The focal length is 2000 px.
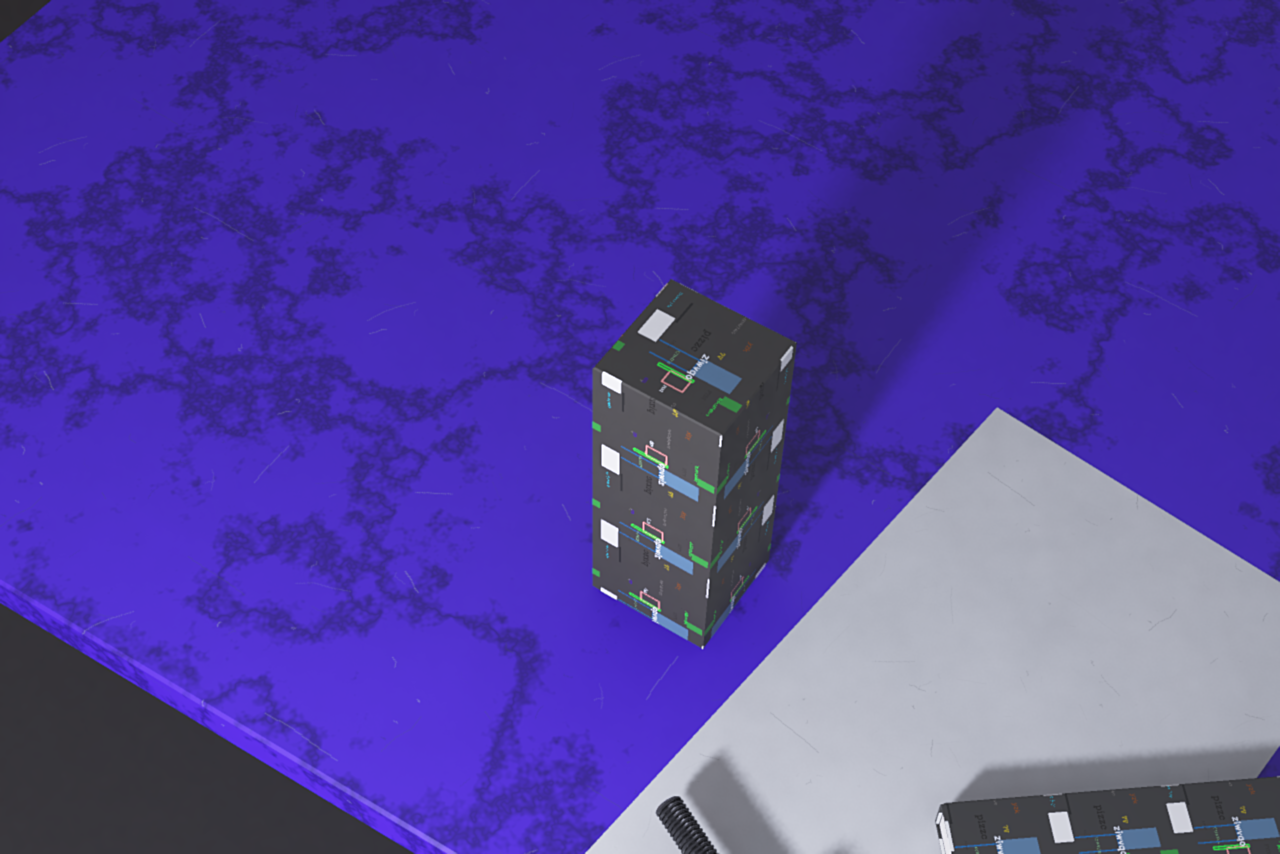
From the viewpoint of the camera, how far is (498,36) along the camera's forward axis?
4.575 feet

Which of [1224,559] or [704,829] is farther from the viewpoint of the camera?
[1224,559]

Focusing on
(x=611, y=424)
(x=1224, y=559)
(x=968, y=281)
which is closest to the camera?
(x=611, y=424)

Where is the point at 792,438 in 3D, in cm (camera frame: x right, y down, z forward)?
(9.1, 0.7, 118.9)

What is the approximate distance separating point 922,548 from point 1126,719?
0.488ft

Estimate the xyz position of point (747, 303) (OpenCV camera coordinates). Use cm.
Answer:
(6.7, -7.7, 125.2)

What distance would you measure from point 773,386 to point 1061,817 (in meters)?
0.268

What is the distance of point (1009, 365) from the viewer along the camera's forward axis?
1226 mm

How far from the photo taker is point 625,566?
3.560ft

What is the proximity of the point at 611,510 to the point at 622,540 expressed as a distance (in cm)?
2.3

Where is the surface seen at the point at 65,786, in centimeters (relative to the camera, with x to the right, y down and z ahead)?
(-56.8, 35.5, 197.6)

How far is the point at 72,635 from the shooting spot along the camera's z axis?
3.648 ft

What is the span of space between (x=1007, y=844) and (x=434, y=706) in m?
0.309

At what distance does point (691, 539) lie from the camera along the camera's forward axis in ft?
3.363

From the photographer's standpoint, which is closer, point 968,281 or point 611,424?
point 611,424

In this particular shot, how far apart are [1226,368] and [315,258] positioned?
1.875ft

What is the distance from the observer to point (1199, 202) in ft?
4.303

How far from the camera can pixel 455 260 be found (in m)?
1.268

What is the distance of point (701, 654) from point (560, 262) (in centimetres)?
29.8

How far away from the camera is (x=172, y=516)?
3.761ft

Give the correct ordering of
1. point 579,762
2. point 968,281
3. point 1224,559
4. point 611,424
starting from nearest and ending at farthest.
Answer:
point 611,424
point 579,762
point 1224,559
point 968,281

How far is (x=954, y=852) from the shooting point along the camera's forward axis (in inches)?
39.63
